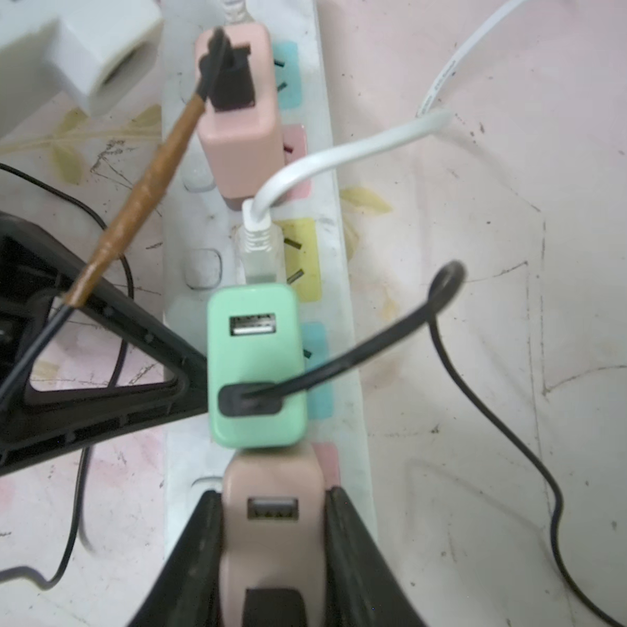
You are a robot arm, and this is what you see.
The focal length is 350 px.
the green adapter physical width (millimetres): 24
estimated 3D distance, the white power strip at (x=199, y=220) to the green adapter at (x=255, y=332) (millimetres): 81
